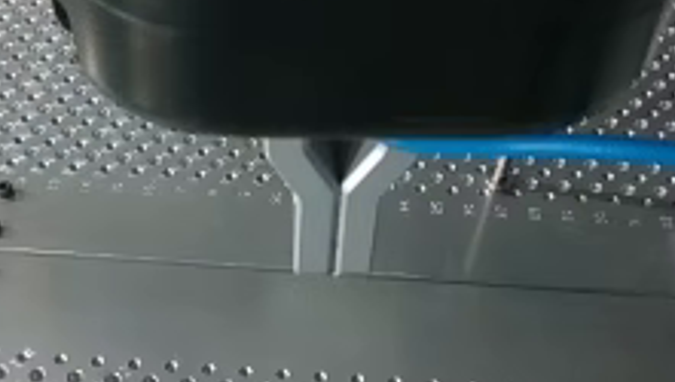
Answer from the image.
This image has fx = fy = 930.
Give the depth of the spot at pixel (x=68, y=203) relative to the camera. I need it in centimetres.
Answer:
I'd say 55.7 cm.
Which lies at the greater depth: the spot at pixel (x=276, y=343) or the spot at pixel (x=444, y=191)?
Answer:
Looks like the spot at pixel (x=444, y=191).
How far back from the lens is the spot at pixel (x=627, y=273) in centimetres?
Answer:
That's 55.9 cm.
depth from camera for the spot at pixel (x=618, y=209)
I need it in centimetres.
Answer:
The spot at pixel (x=618, y=209) sits about 59.2 cm away.
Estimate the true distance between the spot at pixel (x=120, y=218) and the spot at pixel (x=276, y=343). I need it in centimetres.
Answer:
My estimate is 12.8 cm.
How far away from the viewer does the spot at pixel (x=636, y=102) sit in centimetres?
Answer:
I'd say 66.0 cm.
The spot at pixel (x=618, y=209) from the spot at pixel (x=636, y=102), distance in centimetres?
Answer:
Best guess: 10.4 cm.
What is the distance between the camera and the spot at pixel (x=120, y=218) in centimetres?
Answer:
Maybe 55.4 cm.
